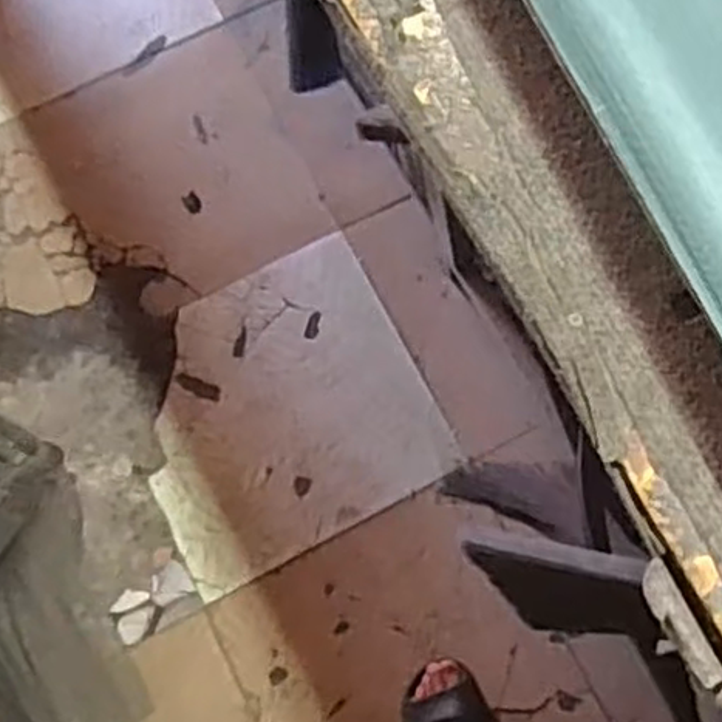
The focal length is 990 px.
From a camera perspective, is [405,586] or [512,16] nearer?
[512,16]

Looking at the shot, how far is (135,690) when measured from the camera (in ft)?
3.938

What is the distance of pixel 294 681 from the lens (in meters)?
1.295

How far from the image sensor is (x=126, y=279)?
4.875ft

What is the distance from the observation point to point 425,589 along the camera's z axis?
130.0cm

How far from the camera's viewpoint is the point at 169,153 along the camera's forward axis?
1522 mm

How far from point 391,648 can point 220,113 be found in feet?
2.685

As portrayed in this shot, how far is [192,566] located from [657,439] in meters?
1.013

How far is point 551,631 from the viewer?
49.50 inches

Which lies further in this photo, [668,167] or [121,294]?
[121,294]

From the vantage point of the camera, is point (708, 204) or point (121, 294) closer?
point (708, 204)

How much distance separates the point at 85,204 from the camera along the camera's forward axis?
152.4cm

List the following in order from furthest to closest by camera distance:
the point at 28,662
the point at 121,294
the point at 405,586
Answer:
the point at 121,294 > the point at 405,586 > the point at 28,662

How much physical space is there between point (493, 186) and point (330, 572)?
93.6 centimetres

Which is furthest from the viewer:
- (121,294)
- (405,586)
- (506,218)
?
(121,294)

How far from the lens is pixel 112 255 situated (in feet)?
4.906

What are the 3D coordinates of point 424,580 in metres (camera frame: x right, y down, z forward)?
(0.087, 0.289, 1.304)

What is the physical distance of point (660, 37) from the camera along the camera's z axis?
436 millimetres

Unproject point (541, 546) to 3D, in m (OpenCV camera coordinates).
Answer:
(0.150, 0.152, 0.801)

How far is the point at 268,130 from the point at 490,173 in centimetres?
108.3

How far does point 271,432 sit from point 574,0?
1017mm

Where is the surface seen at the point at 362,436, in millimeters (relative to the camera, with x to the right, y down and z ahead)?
(7, 105, 1383)

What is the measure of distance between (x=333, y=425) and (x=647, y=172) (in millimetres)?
1007
